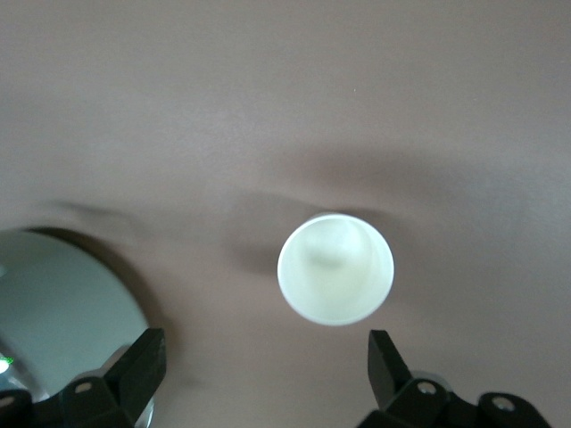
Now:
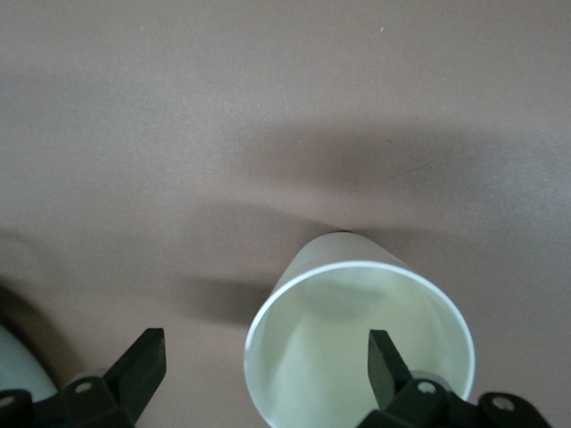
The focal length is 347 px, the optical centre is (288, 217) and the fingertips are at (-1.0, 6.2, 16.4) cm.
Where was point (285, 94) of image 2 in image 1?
[296, 127]
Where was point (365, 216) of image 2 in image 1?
[345, 202]
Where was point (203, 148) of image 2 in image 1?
[246, 158]
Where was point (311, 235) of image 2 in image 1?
[311, 214]
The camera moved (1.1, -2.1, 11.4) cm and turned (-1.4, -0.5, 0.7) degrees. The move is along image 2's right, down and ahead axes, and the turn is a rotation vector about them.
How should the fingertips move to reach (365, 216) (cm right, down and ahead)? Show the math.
Same point in image 1: (345, 202)
Lens distortion: small
Corrected for the turn = (345, 202) rotated by (1.4, 0.5, -0.7) degrees = (348, 193)
Shift in y = 193 - 216 = -23 px
Pixels from centre = 193 - 217 = -24 px
Depth = (focal length · move down - pixels from centre · move ahead) / shift = (347 · (-2.1) - (-24) · 11.4) / (-23) = (-728.7 - (-273.6)) / (-23) = -455.1 / (-23) = 19.8 cm
Right of the camera = (x - centre x) · depth / focal length = (365 - 288) · 19.8 / 347 = 4.4 cm
Down from the camera = (y - centre y) · depth / focal length = (216 - 217) · 19.8 / 347 = -0.1 cm
From the fingertips = (right, down, depth) - fingertips = (4.4, -0.1, 19.8) - (-1.0, 6.2, 16.4) = (5.4, -6.3, 3.4) cm
Would closing now pinch that exact spot? no
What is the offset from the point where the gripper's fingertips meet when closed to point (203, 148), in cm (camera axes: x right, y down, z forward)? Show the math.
Same point in image 1: (246, 158)
Lens distortion: small
Corrected for the turn = (246, 158) rotated by (1.4, 0.5, -0.7) degrees = (248, 150)
Shift in x = 248 - 203 = 45 px
Pixels from centre = 248 - 288 = -40 px
Depth = (focal length · move right - pixels from centre · move ahead) / shift = (347 · 1.1 - (-40) · 11.4) / 45 = (381.7 - (-456)) / 45 = 837.7 / 45 = 18.6 cm
Right of the camera = (x - centre x) · depth / focal length = (203 - 288) · 18.6 / 347 = -4.6 cm
Down from the camera = (y - centre y) · depth / focal length = (148 - 217) · 18.6 / 347 = -3.7 cm
From the fingertips = (right, down, depth) - fingertips = (-4.6, -3.7, 18.6) - (-1.0, 6.2, 16.4) = (-3.6, -9.9, 2.2) cm
Would closing now pinch that exact spot? no
